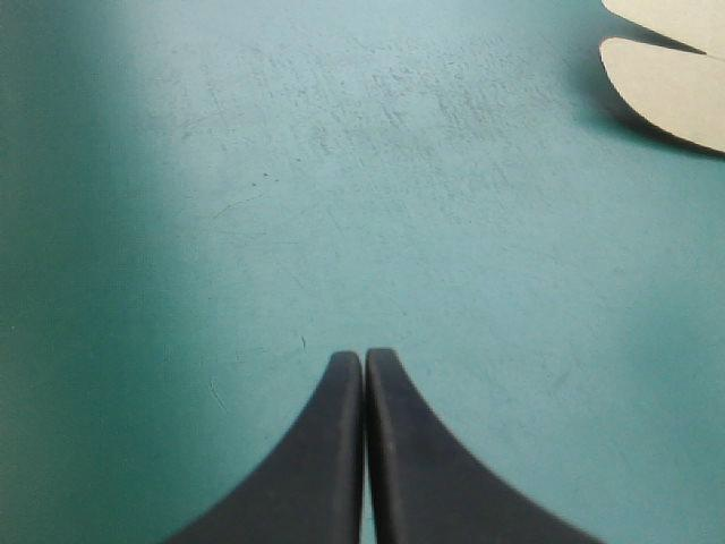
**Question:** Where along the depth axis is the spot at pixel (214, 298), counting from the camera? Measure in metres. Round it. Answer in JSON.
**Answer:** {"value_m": 0.34}

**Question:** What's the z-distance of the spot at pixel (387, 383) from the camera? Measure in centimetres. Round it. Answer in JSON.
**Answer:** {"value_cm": 10}

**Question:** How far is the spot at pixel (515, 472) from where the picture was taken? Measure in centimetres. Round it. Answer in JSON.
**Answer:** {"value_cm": 28}

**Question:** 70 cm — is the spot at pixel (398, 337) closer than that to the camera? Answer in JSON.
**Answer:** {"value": true}

